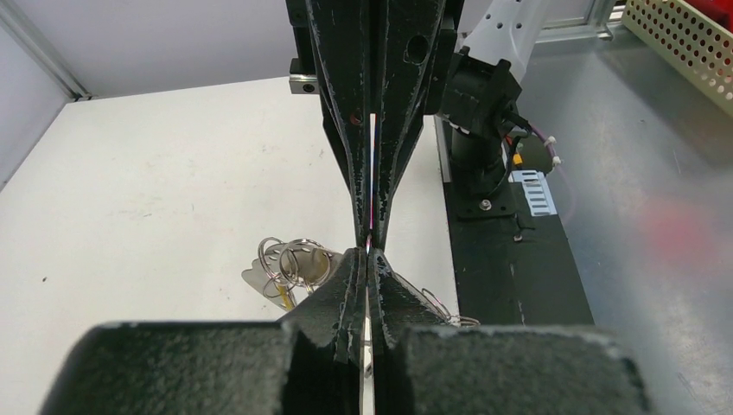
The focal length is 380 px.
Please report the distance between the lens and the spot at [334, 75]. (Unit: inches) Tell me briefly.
Seen from the camera, the spot at [334, 75] lies at a depth of 5.4 in.

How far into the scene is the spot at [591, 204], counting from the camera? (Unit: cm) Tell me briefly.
In camera coordinates, the spot at [591, 204] has a depth of 44.8 cm.

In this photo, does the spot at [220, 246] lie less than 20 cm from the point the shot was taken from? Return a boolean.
False

